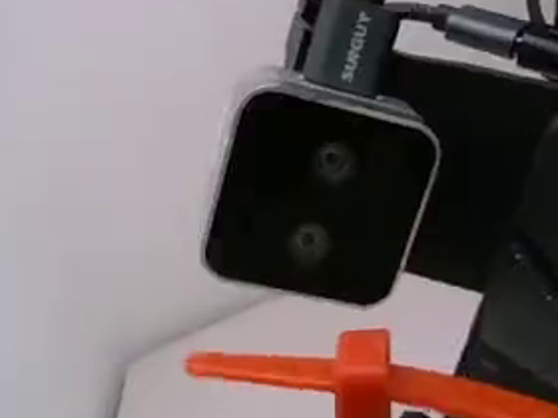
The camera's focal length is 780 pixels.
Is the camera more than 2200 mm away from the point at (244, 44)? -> no
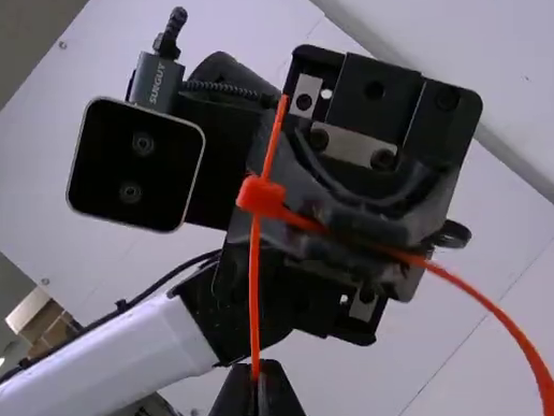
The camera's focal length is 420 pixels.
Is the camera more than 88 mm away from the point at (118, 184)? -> yes
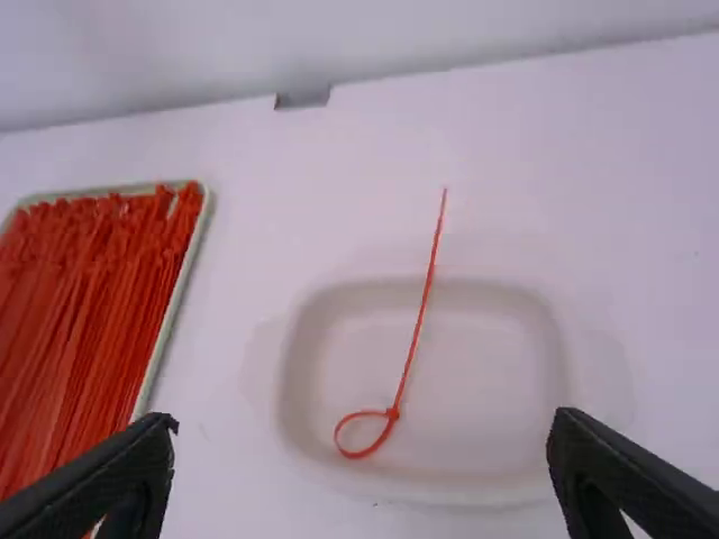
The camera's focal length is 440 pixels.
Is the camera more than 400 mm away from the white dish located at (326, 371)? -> no
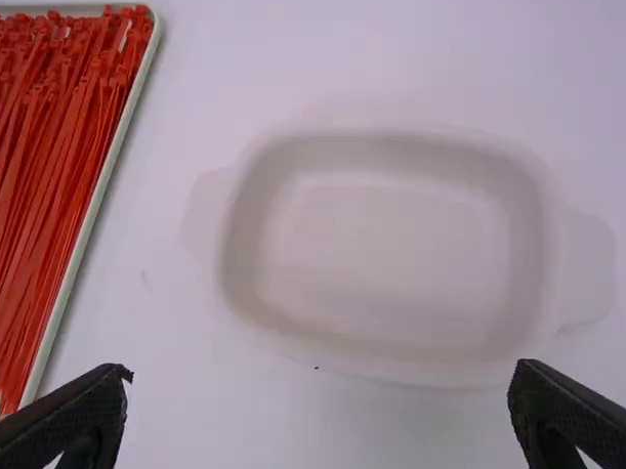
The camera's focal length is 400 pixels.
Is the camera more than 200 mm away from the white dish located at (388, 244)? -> yes
